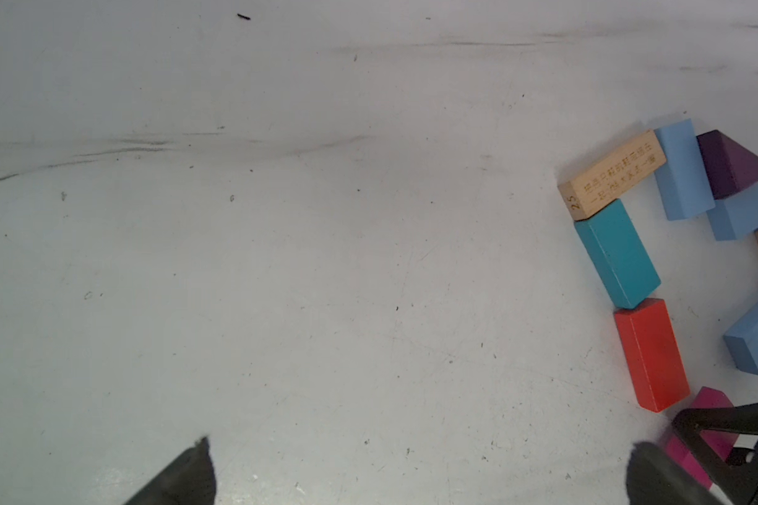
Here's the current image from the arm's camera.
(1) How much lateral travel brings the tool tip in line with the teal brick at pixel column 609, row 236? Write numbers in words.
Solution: Right thirteen centimetres
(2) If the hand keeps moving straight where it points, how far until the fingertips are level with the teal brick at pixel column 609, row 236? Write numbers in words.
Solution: Sixteen centimetres
